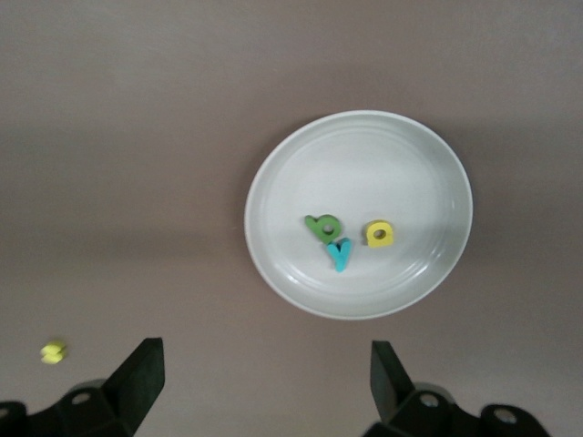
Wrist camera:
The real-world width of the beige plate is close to 19.8 centimeters.
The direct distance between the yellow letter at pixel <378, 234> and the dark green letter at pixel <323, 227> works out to 5.3 centimeters.
